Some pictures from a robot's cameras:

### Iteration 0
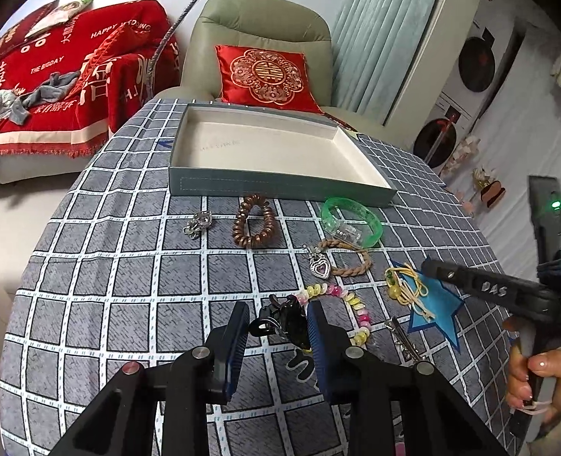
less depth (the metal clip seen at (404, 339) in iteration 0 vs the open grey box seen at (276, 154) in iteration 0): The metal clip.

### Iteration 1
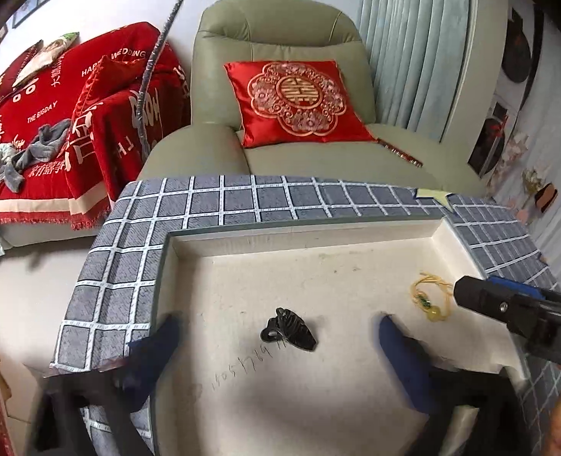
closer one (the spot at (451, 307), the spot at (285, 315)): The spot at (285, 315).
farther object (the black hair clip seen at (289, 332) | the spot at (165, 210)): The spot at (165, 210).
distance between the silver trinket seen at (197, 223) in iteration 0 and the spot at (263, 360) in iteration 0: 13.0 centimeters.
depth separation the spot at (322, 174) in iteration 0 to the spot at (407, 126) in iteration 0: 76.3 centimeters.

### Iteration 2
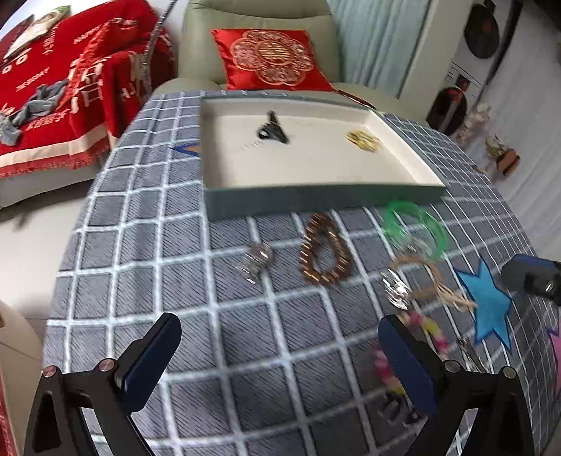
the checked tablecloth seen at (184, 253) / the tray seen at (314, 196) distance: 11.4 centimeters.

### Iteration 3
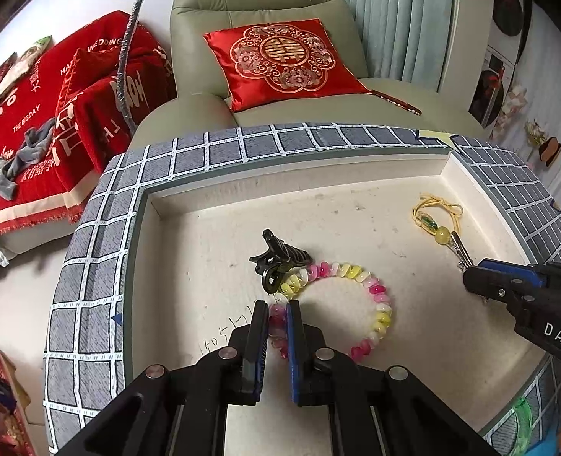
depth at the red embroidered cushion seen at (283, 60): 54.9 centimeters.
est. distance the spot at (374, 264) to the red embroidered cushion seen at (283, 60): 64.7 centimeters.

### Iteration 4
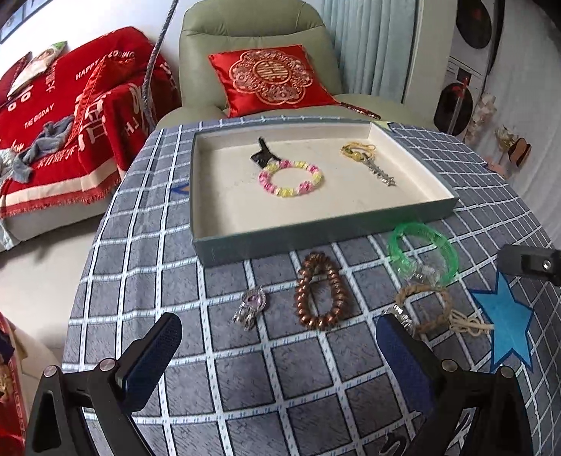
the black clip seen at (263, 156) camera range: 27.8 centimeters.
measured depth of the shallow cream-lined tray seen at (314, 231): 18.6 centimeters.
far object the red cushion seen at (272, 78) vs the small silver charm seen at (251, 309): The red cushion.

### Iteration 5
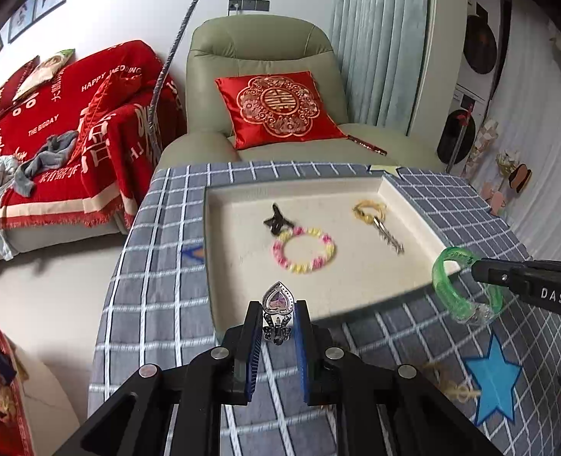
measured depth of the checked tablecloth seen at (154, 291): 21.8 centimeters.
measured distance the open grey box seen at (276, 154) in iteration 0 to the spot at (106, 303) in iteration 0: 28.3 centimeters.
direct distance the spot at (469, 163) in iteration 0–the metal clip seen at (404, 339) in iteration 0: 229.9 centimeters.
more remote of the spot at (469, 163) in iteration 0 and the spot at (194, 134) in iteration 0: The spot at (469, 163) in iteration 0.
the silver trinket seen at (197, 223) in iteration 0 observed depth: 20.5 centimeters.
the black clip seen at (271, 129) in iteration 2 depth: 27.2 centimeters.
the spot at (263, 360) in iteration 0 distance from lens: 14.0 centimeters.
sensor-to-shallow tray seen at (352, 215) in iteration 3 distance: 17.3 centimeters.
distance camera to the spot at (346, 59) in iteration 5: 109.0 centimeters.
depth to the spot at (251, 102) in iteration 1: 63.0 centimeters.
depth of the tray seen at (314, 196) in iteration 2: 19.6 centimeters.
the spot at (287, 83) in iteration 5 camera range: 82.1 centimeters.
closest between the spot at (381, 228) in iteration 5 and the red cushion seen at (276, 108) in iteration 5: The spot at (381, 228) in iteration 5.
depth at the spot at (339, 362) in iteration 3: 7.0 centimeters.
